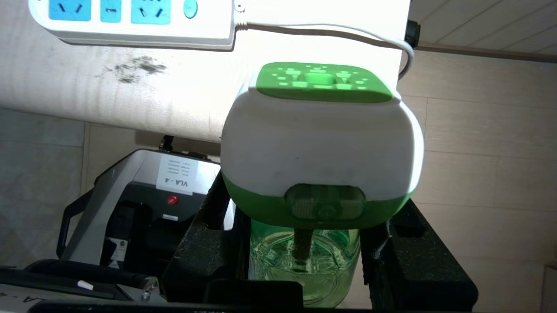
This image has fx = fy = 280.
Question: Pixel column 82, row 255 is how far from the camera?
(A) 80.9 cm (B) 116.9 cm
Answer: (A) 80.9 cm

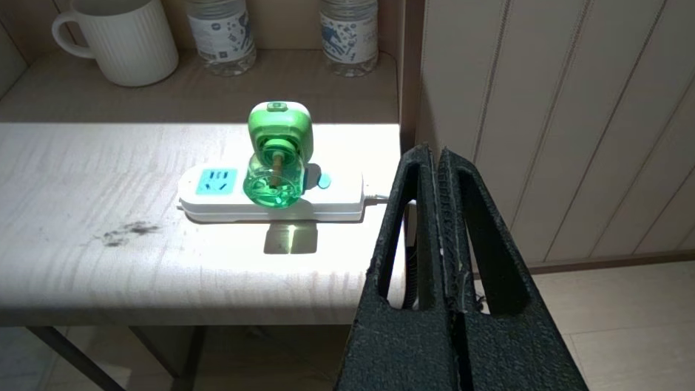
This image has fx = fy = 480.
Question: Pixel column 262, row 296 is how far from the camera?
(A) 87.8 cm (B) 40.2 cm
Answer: (B) 40.2 cm

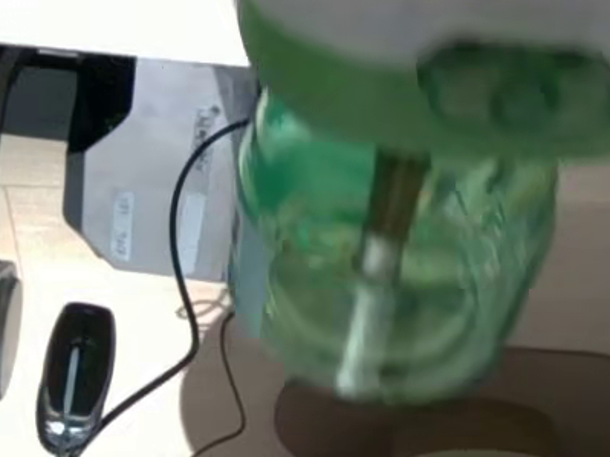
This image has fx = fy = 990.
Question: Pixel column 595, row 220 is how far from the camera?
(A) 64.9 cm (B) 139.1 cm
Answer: (B) 139.1 cm

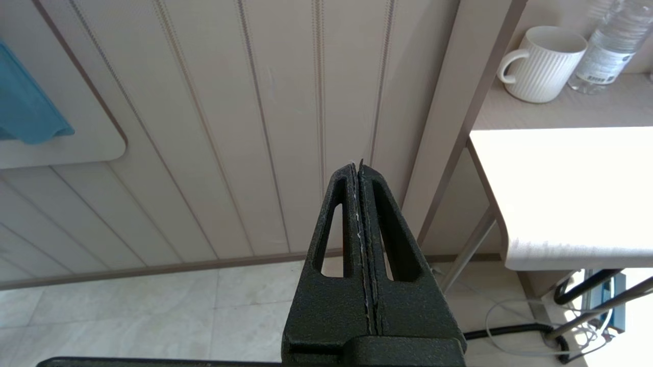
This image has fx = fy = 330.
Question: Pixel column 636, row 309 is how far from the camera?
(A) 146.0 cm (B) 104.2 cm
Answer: (B) 104.2 cm

